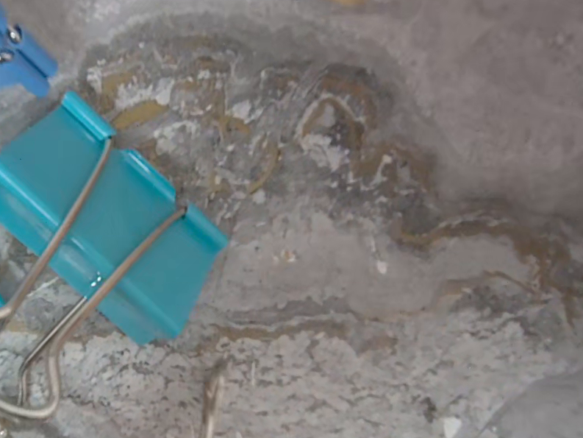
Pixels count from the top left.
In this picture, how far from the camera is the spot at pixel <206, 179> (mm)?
Looking through the camera, the spot at pixel <206, 179> is about 129 millimetres away.
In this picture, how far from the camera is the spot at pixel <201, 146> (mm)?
Looking through the camera, the spot at pixel <201, 146> is about 129 millimetres away.
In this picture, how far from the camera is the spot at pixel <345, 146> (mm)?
Looking through the camera, the spot at pixel <345, 146> is about 143 millimetres away.
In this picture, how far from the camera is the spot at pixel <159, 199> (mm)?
Looking through the camera, the spot at pixel <159, 199> is about 112 millimetres away.
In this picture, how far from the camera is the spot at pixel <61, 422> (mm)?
Looking through the camera, the spot at pixel <61, 422> is about 112 millimetres away.
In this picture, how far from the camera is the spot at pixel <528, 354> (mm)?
Looking through the camera, the spot at pixel <528, 354> is about 162 millimetres away.
